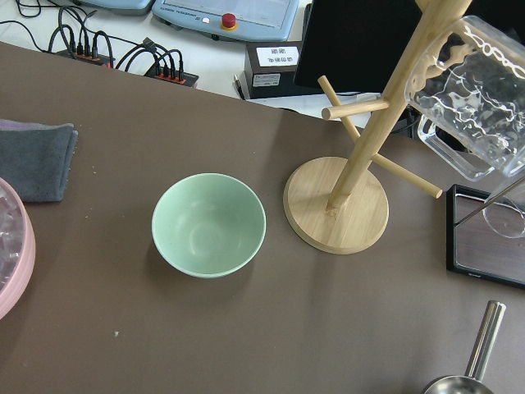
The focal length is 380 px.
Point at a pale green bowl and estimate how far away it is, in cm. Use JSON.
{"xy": [208, 223], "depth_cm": 49.6}
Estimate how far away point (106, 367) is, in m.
0.419
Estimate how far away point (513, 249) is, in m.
0.530
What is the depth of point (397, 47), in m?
0.538
